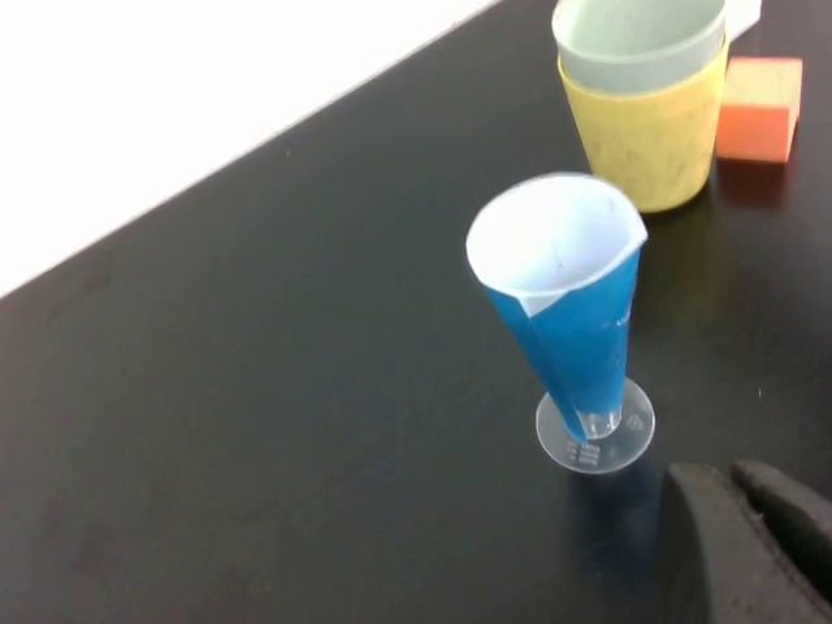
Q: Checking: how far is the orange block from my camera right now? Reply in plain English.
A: I'd say 42.3 cm.
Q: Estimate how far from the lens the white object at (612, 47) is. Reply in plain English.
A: Close to 40.6 cm.
